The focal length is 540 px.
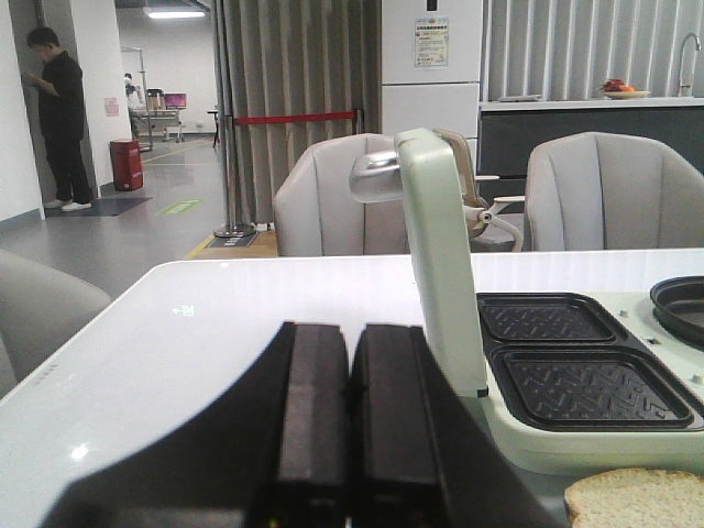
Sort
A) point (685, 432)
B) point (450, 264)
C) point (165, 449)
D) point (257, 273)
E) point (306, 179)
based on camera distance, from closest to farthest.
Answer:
point (165, 449)
point (450, 264)
point (685, 432)
point (257, 273)
point (306, 179)

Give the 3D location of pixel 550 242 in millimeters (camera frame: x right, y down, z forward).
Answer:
(475, 7, 1303)

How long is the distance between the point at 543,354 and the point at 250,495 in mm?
445

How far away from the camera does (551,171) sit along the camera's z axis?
1350 millimetres

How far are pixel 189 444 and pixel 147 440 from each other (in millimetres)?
436

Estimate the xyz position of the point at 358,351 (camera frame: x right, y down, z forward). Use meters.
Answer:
(0.001, 0.022, 0.104)

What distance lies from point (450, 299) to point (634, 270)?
0.634m

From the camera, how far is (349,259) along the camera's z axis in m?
0.939

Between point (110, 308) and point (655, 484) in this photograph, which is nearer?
point (655, 484)

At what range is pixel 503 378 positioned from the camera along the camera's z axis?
430 millimetres

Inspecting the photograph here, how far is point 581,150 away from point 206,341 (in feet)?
3.690

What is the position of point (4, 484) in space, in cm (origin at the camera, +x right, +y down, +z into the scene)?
(-26.2, 18.5, 40.7)

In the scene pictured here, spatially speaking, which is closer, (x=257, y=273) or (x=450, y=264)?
(x=450, y=264)

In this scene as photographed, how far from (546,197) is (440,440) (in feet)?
4.344

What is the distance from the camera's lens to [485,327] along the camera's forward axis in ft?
1.734

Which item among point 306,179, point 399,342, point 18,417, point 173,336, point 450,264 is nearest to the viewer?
point 399,342

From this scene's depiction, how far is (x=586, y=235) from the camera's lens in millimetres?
1373

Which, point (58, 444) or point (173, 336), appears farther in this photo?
point (173, 336)

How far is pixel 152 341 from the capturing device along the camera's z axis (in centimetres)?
64.0

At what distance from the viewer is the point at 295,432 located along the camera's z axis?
0.261ft

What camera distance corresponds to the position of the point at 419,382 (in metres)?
0.093

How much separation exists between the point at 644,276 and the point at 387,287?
38.4cm

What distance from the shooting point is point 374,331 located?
10.8 cm
